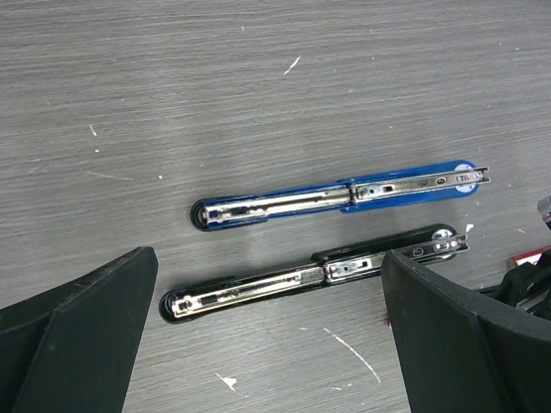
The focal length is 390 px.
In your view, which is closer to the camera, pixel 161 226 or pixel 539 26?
pixel 161 226

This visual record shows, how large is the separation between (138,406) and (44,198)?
19.0 cm

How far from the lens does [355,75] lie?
0.38 metres

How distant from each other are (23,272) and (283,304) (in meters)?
0.22

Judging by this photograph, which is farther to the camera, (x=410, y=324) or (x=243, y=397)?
(x=243, y=397)

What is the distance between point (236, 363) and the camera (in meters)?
0.34

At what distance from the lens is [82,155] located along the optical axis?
1.054 feet

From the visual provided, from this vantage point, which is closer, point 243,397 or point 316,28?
point 243,397

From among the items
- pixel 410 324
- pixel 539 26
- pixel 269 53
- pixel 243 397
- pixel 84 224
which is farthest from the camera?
pixel 539 26

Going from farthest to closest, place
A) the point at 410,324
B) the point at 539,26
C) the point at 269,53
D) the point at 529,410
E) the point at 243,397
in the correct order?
the point at 539,26, the point at 269,53, the point at 243,397, the point at 410,324, the point at 529,410

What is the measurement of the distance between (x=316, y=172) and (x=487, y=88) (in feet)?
0.70

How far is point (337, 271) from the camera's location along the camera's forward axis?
33.7 centimetres

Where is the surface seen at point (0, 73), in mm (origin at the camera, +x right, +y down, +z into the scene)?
(-222, -107, 311)

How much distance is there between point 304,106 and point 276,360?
23.5 cm

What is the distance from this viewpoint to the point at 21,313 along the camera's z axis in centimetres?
8.2

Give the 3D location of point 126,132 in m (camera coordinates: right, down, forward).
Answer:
(-0.127, -0.063, 0.330)

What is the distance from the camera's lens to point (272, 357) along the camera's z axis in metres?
0.35

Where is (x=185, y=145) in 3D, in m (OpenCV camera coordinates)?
(-0.079, -0.053, 0.340)

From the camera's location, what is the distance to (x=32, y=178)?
0.31 metres

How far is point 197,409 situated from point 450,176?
0.31 m

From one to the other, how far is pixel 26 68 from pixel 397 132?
0.34 meters

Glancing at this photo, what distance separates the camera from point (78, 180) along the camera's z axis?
320 millimetres

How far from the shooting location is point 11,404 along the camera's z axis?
0.219 feet
